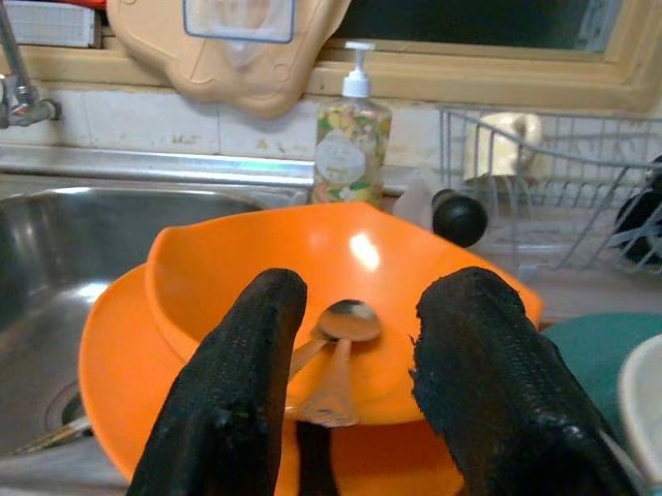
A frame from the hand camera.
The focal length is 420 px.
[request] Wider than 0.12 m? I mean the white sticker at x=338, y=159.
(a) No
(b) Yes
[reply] (a)
